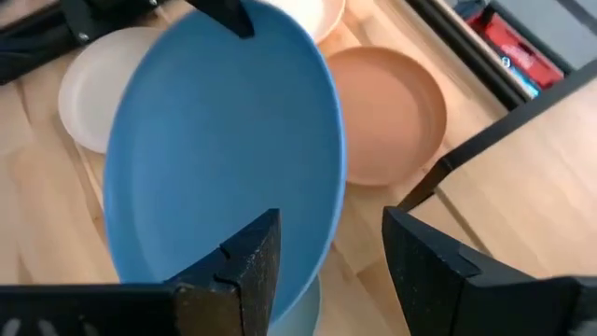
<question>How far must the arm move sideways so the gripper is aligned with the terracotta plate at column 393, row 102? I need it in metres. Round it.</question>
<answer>Roughly 0.10 metres right.</answer>
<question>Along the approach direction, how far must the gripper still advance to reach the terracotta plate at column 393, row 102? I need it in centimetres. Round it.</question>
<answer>Roughly 30 centimetres.</answer>
